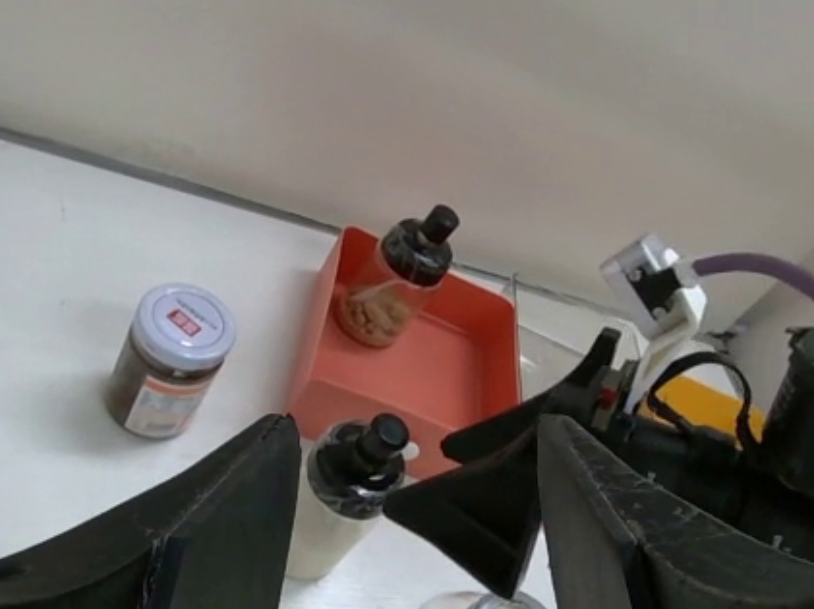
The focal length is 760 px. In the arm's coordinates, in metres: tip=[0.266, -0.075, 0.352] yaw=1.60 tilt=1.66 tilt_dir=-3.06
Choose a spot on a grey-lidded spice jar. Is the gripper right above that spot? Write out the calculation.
Grey-lidded spice jar: at (180, 335)
Where the gripper would land: below the picture
Error right in the picture ≈ -0.035 m
Error up in the picture ≈ 0.234 m
Picture right, in the arm's axes = (cos(yaw), sin(yaw)) = (cos(1.60), sin(1.60)) = (-0.029, 1.000)
Picture up, in the arm's axes = (-sin(yaw), cos(yaw)) = (-1.000, -0.029)
Move = error right · picture right + error up · picture up = -0.035 · (-0.029, 1.000) + 0.234 · (-1.000, -0.029) = (-0.233, -0.042) m
Goal = tip + move = (0.266, -0.075) + (-0.233, -0.042) = (0.033, -0.117) m
Length of the move = √((-0.233)² + (-0.042)²) = 0.237 m
Lined up (within 0.02 m)? 0.237 ≥ 0.02, so no
